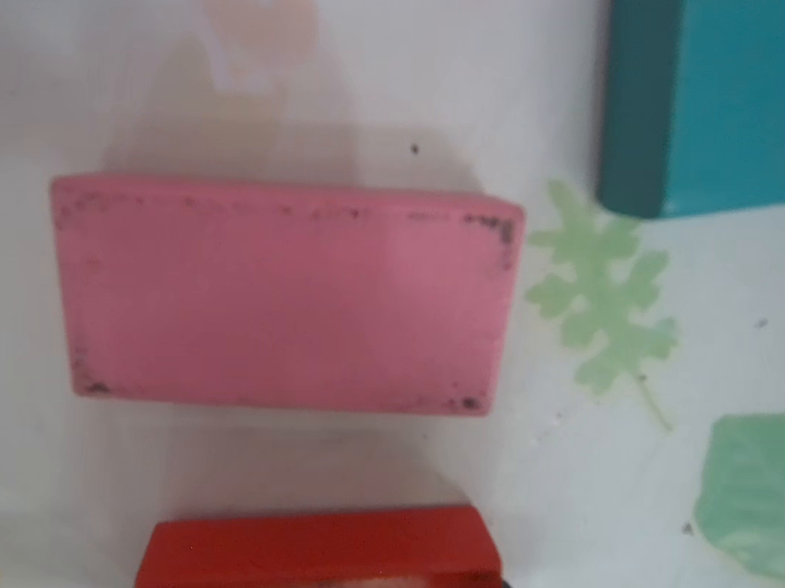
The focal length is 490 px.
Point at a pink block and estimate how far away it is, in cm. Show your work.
Location: (242, 293)
Opposite edges: (61, 284), (508, 308)
Apparent span = sqrt((508 - 61)**2 + (308 - 284)**2) = 448 px
Actual span ~ 6.0 cm
Depth = focal length * actual span / apparent span = 490 * 6.0 / 448 = 6.6 cm
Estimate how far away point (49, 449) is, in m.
0.090
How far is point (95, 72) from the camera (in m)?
0.071
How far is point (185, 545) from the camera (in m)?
0.086
